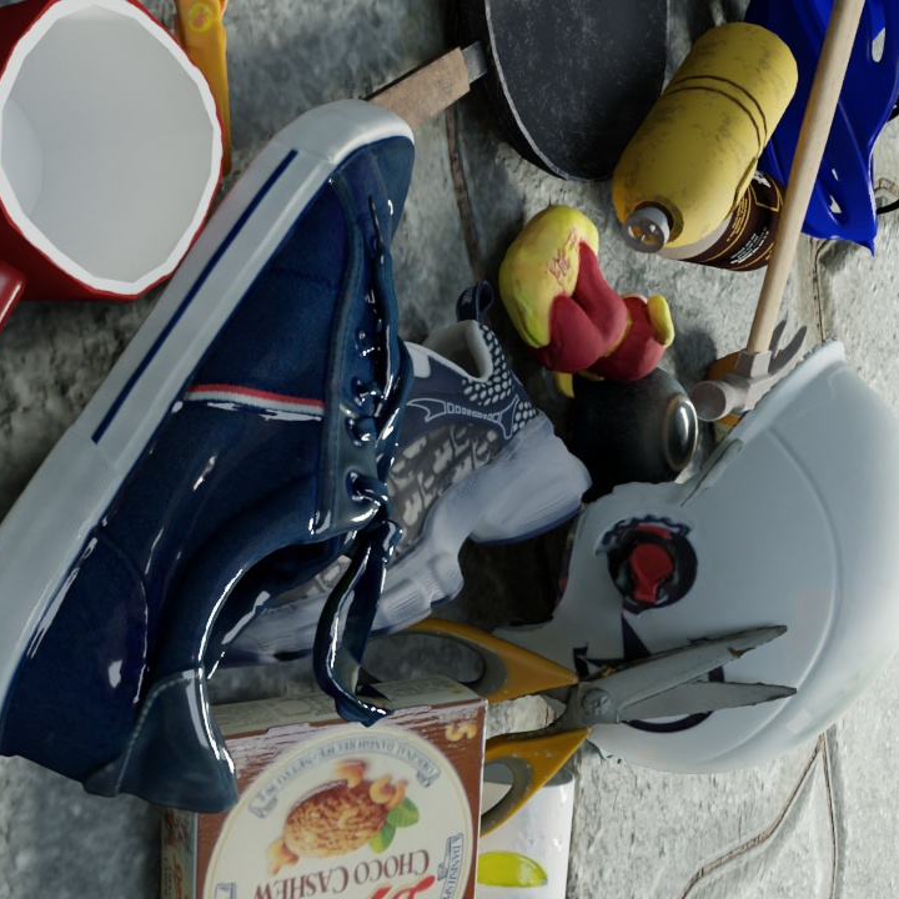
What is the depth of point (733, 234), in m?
0.746
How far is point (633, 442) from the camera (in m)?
0.720
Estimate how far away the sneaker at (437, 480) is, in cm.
51.9
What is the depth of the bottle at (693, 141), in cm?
67.3
